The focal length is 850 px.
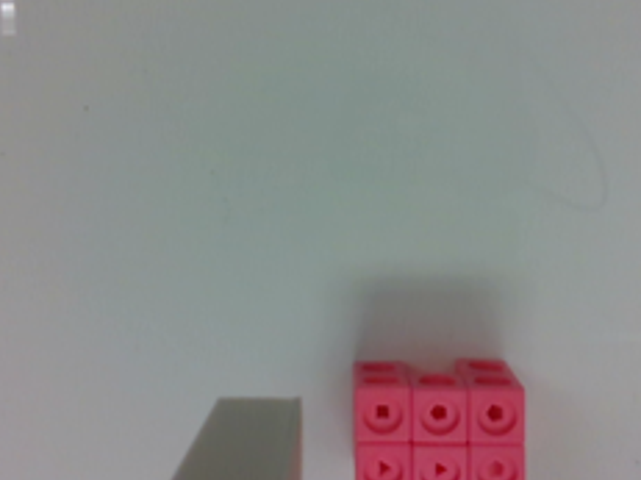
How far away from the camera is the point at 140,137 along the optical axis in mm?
326

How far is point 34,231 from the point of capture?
33.0cm

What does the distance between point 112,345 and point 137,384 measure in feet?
0.059

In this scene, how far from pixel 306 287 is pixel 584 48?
5.51 inches

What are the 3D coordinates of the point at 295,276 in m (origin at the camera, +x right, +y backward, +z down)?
(-0.010, -0.330, 0.014)

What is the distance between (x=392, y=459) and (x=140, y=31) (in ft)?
0.598

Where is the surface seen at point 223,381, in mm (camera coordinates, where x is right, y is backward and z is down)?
(-38, -334, 55)

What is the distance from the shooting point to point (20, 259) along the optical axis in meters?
0.331

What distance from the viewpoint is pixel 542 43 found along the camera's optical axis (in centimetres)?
32.0

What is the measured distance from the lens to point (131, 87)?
0.324 meters

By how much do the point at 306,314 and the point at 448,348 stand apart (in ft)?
0.185

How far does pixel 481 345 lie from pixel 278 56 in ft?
0.446

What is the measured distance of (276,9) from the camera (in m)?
0.321

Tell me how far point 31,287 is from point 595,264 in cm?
21.6

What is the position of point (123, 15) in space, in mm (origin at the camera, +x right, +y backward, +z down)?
(-74, -322, -85)

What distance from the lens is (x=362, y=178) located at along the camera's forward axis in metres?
0.326

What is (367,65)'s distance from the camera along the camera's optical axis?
1.056ft

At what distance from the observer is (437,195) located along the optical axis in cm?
32.6
